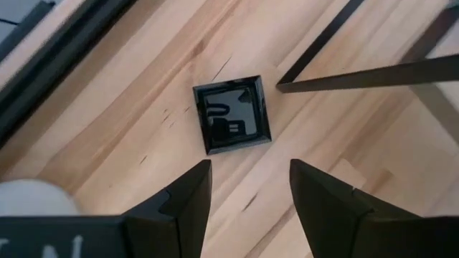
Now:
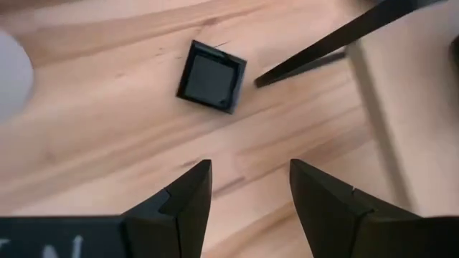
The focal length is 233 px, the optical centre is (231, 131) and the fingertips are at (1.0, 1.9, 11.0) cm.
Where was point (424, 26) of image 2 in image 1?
out of view
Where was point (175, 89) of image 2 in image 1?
[202, 145]
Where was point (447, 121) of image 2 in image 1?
out of view
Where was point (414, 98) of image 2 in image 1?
out of view
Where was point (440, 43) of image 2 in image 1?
out of view
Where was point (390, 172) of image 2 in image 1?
out of view
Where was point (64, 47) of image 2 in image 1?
[83, 161]
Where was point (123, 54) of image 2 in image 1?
[134, 137]
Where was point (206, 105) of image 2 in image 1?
[239, 142]
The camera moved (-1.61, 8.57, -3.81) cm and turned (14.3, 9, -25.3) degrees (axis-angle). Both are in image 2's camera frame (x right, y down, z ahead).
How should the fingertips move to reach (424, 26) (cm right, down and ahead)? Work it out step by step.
Same point in image 1: out of view, so can't triangulate
Estimated depth: about 14.4 cm
Right of the camera: about 12.1 cm
Down from the camera: about -6.5 cm
Offset = (right, down, depth) - fingertips = (12.1, -6.5, 14.4) - (1.0, 1.9, 11.0) = (11.1, -8.4, 3.4) cm
If I closed now, would that point be between the fingertips? no
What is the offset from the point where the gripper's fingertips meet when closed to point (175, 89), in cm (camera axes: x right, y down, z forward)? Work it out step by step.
Same point in image 1: (202, 145)
Lens distortion: small
Corrected for the turn = (202, 145) rotated by (-14.3, -9, 25.3) degrees = (146, 182)
Shift in y = 182 - 89 = 93 px
Pixels from centre = 182 - 131 = 51 px
Depth = (focal length * move down - pixels from centre * move ahead) / shift = (233 * 8.57 - 51 * (-3.81)) / 93 = (1996.81 - (-194.31)) / 93 = 2191.12 / 93 = 23.6 cm
Right of the camera = (x - centre x) * depth / focal length = (175 - 231) * 23.6 / 233 = -5.7 cm
Down from the camera = (y - centre y) * depth / focal length = (89 - 131) * 23.6 / 233 = -4.3 cm
Offset = (right, down, depth) - fingertips = (-5.7, -4.3, 23.6) - (1.0, 1.9, 11.0) = (-6.7, -6.2, 12.6) cm
If I closed now, would that point be between the fingertips? no
